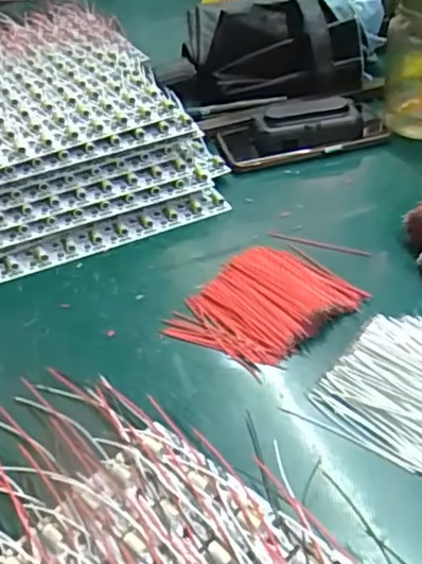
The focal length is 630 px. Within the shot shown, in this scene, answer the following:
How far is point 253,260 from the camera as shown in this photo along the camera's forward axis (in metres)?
0.464

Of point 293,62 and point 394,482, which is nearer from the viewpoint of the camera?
point 394,482

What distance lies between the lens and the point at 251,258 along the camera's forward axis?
1.529 ft

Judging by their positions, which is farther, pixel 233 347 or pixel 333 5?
pixel 333 5

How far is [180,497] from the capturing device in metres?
0.334

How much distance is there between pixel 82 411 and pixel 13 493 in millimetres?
65

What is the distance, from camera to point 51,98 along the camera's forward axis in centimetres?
59.5

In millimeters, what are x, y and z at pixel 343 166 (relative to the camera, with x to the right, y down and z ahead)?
(127, -111, 598)

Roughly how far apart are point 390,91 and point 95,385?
45.0cm

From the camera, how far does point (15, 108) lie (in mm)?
584

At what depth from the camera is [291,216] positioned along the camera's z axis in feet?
1.742

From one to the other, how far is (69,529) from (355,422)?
0.165 meters

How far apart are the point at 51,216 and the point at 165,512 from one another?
275 millimetres

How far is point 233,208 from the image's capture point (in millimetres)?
553

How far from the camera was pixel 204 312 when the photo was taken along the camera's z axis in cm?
44.5

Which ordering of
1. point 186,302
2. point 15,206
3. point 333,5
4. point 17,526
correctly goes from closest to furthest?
point 17,526 → point 186,302 → point 15,206 → point 333,5

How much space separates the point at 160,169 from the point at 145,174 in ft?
0.046

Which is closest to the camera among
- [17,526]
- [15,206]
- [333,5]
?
[17,526]

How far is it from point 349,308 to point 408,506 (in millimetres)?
147

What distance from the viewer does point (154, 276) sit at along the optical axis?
0.488 meters

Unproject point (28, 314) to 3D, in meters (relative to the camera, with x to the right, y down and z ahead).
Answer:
(-0.133, 0.024, 0.465)

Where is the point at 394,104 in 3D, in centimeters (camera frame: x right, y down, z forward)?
(18.7, -18.0, 63.1)
